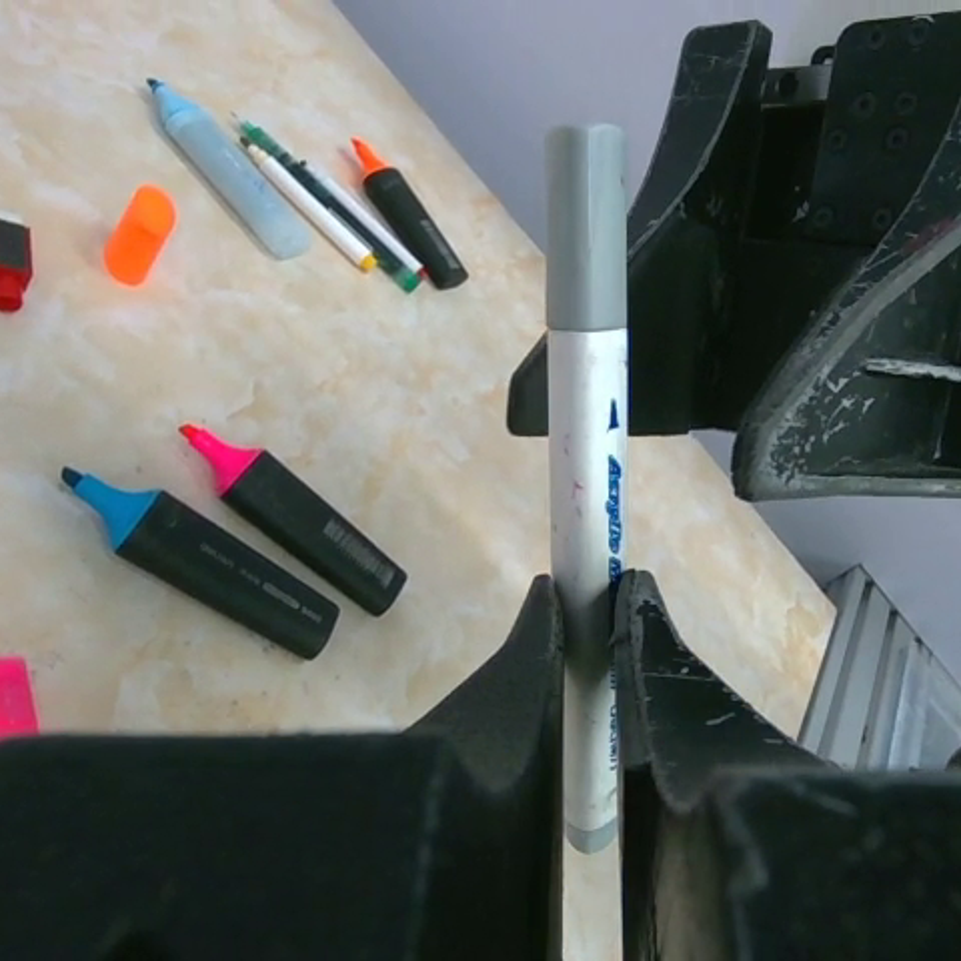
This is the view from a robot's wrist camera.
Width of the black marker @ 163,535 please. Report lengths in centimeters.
about 2.3 cm

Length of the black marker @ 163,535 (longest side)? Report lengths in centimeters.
about 9.7 cm

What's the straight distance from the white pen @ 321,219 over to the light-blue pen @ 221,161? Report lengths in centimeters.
about 5.4 cm

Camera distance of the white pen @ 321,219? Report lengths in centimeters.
about 43.5 cm

